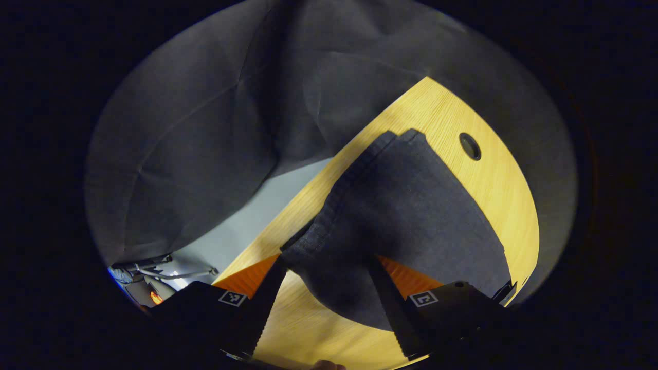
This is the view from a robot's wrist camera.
[request] How far off is the spot at pixel (388, 94) from whoever took this picture? (Unit: meters) Round it.
[reply] 0.44 m
[request] Tell me which of the spot at pixel (405, 207) and the spot at pixel (309, 148) is more distant from the lens.
[reply] the spot at pixel (309, 148)
[request] Depth estimate for the spot at pixel (377, 237), please. (Unit: meters) Round it.
[reply] 0.17 m
[request] Compute the depth of the spot at pixel (311, 121) in camera coordinates. (Unit: meters) Round it.
[reply] 0.64 m
[request] Compute the depth of the spot at pixel (381, 193) in camera coordinates. (Unit: meters) Round it.
[reply] 0.18 m
[request] Please report the distance between the lens and the spot at pixel (365, 178). (Unit: meters) Round it.
[reply] 0.19 m
